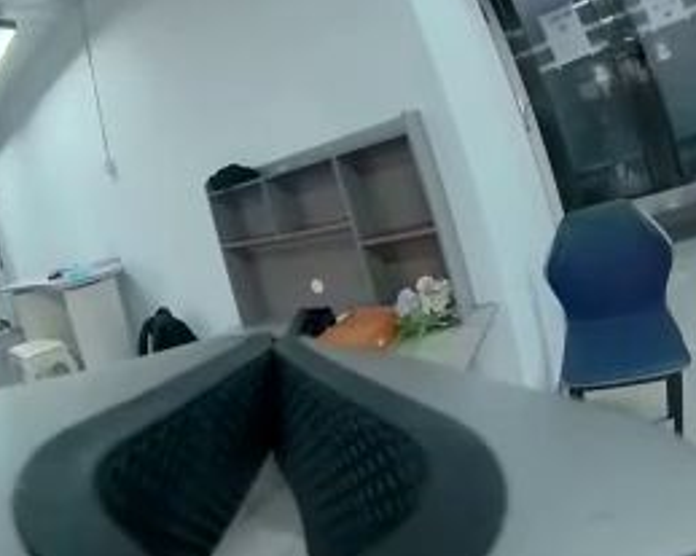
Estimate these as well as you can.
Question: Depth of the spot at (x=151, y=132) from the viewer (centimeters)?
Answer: Depth: 175.7 cm.

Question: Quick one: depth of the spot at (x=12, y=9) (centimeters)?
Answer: It's about 163.9 cm away.

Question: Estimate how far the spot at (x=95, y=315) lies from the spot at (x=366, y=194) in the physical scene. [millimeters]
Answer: Estimated: 1613 mm.

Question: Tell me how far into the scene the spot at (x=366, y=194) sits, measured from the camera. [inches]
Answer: 50.8 in, roughly.

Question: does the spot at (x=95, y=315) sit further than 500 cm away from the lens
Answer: no

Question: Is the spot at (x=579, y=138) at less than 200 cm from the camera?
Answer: no

